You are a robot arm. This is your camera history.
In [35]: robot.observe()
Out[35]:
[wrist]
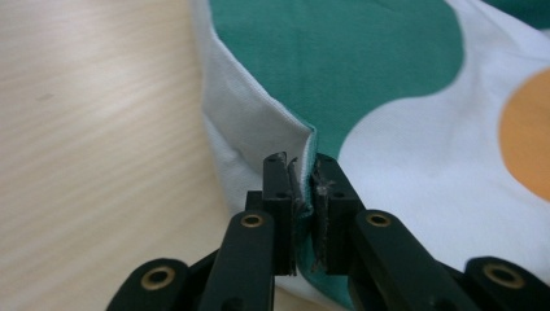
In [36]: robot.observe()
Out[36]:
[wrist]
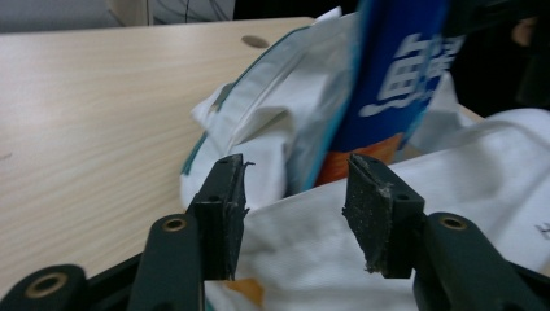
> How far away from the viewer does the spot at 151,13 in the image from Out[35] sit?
approx. 278mm
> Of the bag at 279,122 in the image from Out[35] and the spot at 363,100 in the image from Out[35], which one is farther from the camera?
the spot at 363,100 in the image from Out[35]
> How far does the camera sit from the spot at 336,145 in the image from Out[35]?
approx. 180mm
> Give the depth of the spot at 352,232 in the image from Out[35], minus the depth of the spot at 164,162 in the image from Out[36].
-196mm
